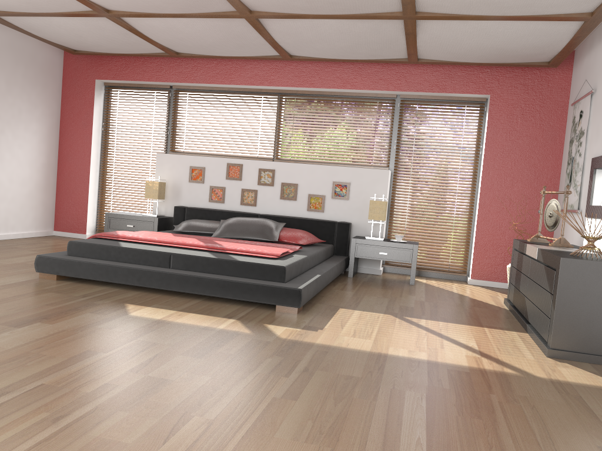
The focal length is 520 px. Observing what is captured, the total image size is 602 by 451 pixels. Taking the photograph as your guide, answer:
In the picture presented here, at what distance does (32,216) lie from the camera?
664cm

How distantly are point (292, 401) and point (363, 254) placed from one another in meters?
3.51

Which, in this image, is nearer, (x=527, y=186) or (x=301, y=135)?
(x=527, y=186)

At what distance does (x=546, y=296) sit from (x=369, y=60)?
3364 millimetres

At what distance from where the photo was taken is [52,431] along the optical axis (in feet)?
5.67

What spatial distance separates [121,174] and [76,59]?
63.0 inches

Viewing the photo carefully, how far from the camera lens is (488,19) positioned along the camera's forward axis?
4.16 m

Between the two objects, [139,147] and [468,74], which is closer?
[468,74]

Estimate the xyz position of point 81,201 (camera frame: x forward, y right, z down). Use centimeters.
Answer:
(693, -292, -32)

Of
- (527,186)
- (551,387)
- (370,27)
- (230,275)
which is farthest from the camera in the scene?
(527,186)

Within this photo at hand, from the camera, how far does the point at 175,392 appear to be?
2.13 meters

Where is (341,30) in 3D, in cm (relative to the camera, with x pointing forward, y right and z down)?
(468, 37, -175)

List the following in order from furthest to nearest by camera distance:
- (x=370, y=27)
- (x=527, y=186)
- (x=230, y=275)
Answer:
(x=527, y=186) → (x=370, y=27) → (x=230, y=275)

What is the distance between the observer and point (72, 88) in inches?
271

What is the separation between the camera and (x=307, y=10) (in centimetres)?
427

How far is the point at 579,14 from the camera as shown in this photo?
3.94 metres

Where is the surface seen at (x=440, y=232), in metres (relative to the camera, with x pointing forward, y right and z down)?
(6.11, 1.64, 0.08)

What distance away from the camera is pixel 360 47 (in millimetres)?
5117

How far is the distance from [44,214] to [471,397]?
6.17 metres

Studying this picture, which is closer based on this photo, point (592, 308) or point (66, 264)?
point (592, 308)

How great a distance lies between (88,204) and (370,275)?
152 inches

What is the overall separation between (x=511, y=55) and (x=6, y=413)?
4.93m

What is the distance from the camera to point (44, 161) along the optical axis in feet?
22.2
